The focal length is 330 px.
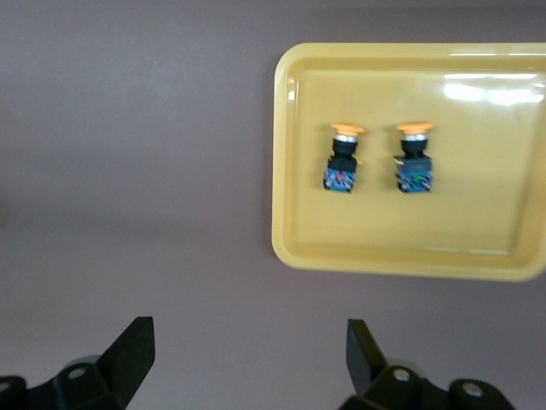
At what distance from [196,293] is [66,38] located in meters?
0.373

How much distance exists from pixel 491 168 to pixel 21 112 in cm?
60.7

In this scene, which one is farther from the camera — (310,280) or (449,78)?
(310,280)

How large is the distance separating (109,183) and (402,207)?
15.41 inches

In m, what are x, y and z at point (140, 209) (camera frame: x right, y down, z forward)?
(-0.187, 0.005, 0.456)

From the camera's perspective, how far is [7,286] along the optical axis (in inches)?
20.24

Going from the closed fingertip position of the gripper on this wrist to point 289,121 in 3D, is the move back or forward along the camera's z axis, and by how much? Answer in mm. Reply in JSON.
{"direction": "forward", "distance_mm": 232}

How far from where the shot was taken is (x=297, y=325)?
476mm

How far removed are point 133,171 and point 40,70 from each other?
170 millimetres

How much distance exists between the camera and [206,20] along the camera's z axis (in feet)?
1.264

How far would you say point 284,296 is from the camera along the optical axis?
1.531 ft

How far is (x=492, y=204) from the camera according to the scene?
40.5cm

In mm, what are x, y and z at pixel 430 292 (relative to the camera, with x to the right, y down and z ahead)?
(208, 116, 441)

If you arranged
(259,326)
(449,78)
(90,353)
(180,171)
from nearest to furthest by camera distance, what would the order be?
(449,78), (180,171), (259,326), (90,353)

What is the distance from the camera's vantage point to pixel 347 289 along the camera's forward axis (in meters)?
0.453

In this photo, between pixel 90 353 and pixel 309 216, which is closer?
pixel 309 216

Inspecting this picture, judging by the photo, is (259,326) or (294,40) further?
(259,326)

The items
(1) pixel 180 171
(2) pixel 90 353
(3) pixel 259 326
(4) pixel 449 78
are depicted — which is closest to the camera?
(4) pixel 449 78

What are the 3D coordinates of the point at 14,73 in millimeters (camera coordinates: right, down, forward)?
(-338, -172, 425)

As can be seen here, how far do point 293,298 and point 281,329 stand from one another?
0.055 meters

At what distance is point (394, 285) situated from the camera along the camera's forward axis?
0.444 meters

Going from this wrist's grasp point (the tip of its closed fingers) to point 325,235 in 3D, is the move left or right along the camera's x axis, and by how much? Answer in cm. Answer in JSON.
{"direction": "right", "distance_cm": 7.7}

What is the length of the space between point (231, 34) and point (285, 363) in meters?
0.457

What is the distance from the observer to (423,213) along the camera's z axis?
41.7cm

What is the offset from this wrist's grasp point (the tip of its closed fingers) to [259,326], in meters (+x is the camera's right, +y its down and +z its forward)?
(-0.012, 0.117, 0.320)

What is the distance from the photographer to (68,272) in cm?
49.5

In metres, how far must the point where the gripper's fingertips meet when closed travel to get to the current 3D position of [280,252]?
0.259
